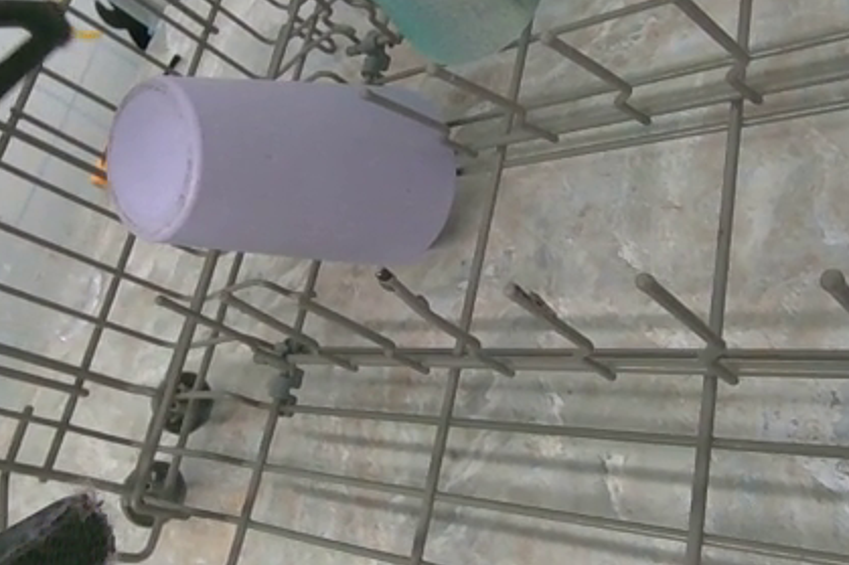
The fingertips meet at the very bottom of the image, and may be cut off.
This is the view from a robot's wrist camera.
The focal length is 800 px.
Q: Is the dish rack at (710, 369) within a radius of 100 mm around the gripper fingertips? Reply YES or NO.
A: NO.
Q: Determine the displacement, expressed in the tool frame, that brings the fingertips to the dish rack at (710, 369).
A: 70 mm right / 68 mm down / 135 mm forward.
